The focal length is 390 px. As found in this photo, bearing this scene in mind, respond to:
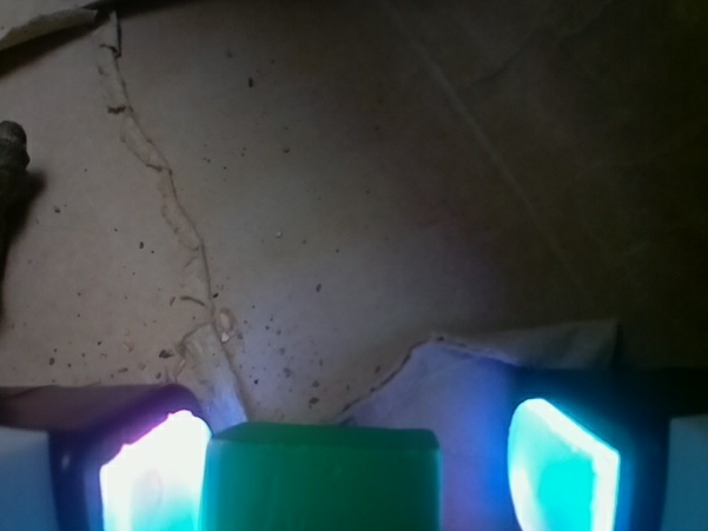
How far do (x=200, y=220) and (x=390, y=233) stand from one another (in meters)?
0.04

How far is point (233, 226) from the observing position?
0.09 metres

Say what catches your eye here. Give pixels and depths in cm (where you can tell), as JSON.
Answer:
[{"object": "green block", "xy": [321, 488]}, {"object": "cardboard floor", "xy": [338, 199], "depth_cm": 9.2}]

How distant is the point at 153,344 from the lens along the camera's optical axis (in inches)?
3.11

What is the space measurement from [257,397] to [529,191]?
3.15 inches

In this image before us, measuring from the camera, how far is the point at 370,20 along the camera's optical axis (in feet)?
0.32

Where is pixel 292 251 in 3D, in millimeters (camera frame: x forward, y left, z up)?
(88, 14, 3)

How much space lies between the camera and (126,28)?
3.65 inches

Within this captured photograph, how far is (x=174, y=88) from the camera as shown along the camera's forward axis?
0.301ft

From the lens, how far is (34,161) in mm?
82

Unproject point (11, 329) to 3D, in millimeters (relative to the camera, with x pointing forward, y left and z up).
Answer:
(74, 71, -13)

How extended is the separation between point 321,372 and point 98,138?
2.93 inches

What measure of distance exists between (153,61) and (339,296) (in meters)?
0.07

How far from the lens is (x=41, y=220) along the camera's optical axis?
80mm

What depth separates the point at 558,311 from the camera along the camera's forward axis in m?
0.09
